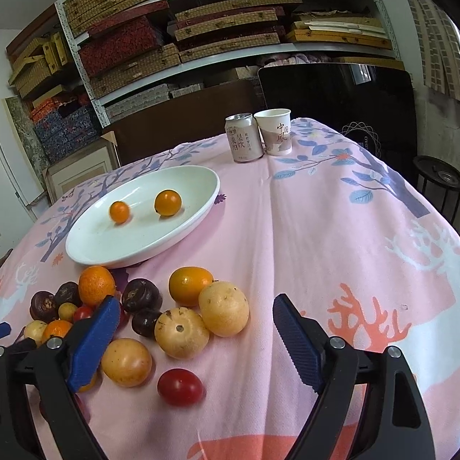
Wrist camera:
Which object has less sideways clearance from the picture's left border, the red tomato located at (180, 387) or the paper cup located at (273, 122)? the red tomato
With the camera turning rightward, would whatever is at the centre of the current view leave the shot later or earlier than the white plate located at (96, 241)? later
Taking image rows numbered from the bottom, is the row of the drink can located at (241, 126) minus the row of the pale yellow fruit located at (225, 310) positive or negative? positive
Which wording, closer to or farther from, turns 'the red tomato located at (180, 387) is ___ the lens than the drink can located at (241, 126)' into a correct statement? closer to
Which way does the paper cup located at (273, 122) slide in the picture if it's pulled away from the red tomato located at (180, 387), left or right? right
